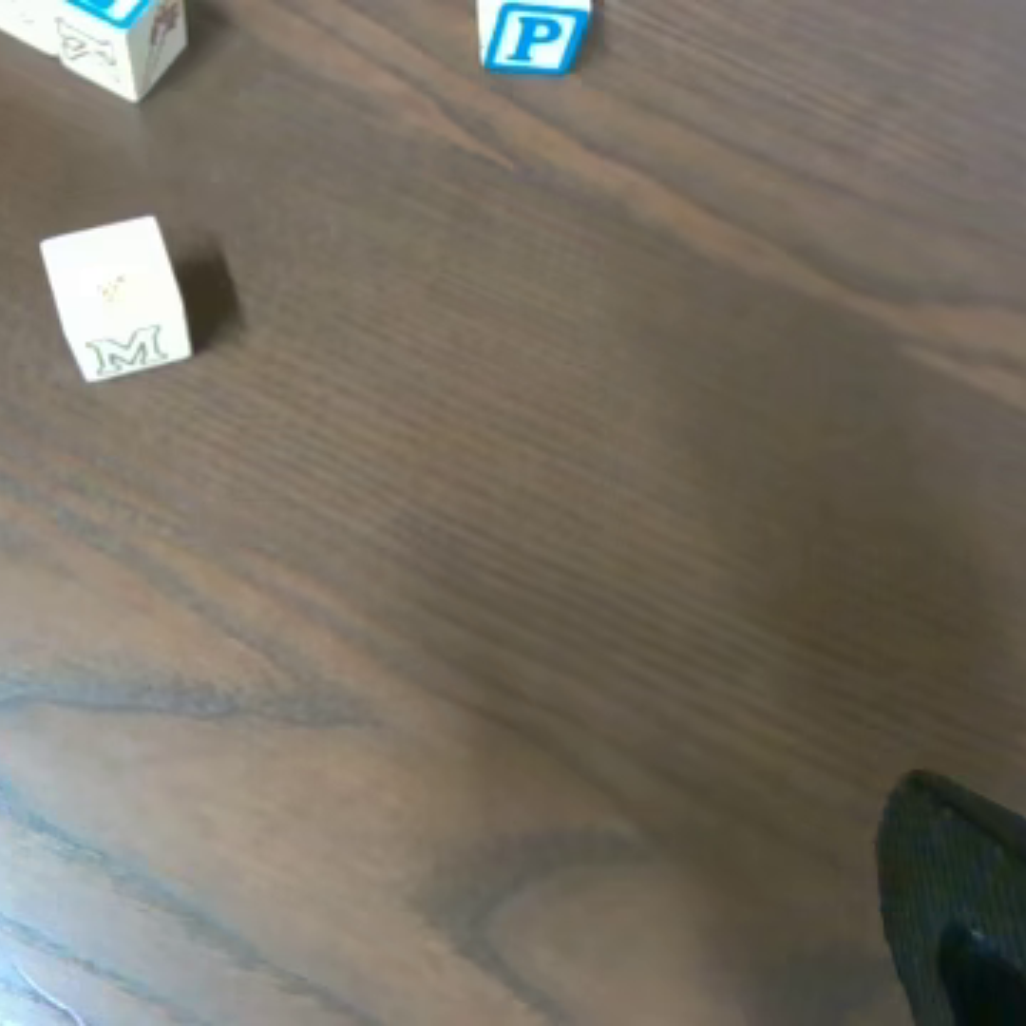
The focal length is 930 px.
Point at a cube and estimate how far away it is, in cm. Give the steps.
Position in the image: (121, 47)
Edges: (61, 51), (180, 51)
Apparent size = 180 - 61 = 119 px
Physical size ~ 3.6 cm
Depth = focal length * physical size / apparent size = 930 * 3.6 / 119 = 28.1 cm
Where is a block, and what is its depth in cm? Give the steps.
Position in the image: (109, 266)
Edges: (97, 228), (137, 368)
Apparent size = sqrt((137 - 97)**2 + (368 - 228)**2) = 146 px
Physical size ~ 3.8 cm
Depth = focal length * physical size / apparent size = 930 * 3.8 / 146 = 24.2 cm
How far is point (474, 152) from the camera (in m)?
0.301
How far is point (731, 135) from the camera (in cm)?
31.9
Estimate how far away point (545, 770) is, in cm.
24.6
